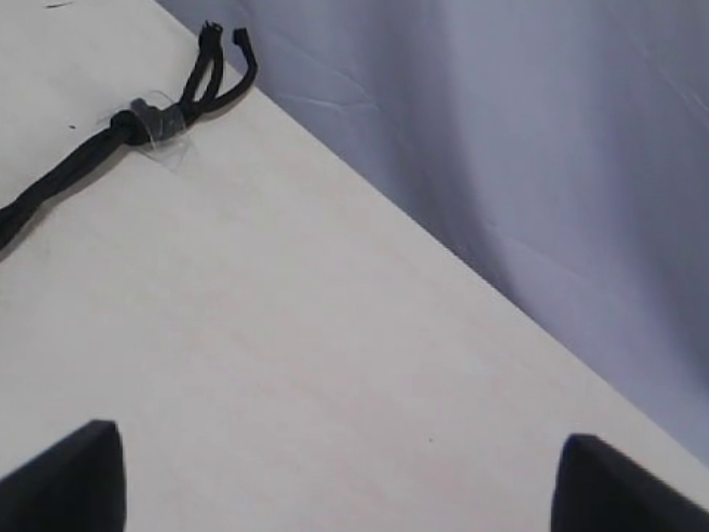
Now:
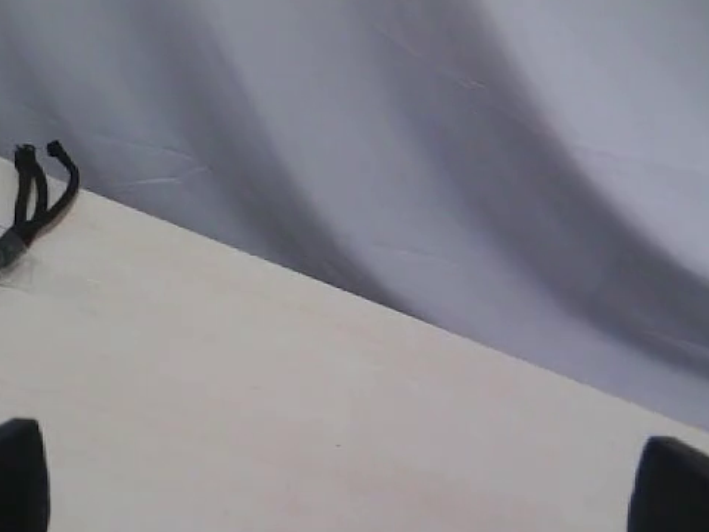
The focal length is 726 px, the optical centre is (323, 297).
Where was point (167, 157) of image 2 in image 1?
[340, 81]
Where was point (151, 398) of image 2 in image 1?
[259, 322]
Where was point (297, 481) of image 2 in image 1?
[379, 461]
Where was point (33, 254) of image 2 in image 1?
[190, 137]
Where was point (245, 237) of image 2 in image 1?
[389, 187]
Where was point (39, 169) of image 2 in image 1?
[220, 52]
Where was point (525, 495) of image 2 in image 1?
out of view
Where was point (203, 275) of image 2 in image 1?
[347, 214]
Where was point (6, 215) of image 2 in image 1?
[176, 88]
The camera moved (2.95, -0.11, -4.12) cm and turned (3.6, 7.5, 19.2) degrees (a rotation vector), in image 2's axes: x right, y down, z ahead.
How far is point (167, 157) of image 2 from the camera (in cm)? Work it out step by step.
Match in image 1: (340, 81)
Lens distortion: small
Without the rotation = (340, 81) rotated by (-3.6, -7.5, -19.2) degrees = (183, 149)
Disparity in x = 183 - 167 = 16 px
Pixels from centre = 183 - 323 = -140 px
Depth = (focal length * move right - pixels from centre * move ahead) / disparity = (726 * 2.95 - (-140) * (-4.12)) / 16 = (2141.7 - 576.8) / 16 = 1564.9 / 16 = 97.8 cm
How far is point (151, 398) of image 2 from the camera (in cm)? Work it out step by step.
Match in image 1: (259, 322)
Lens distortion: small
Without the rotation = (259, 322) rotated by (-3.6, -7.5, -19.2) degrees = (183, 404)
Disparity in x = 183 - 151 = 32 px
Pixels from centre = 183 - 323 = -140 px
Depth = (focal length * move right - pixels from centre * move ahead) / disparity = (726 * 2.95 - (-140) * (-4.12)) / 32 = (2141.7 - 576.8) / 32 = 1564.9 / 32 = 48.9 cm
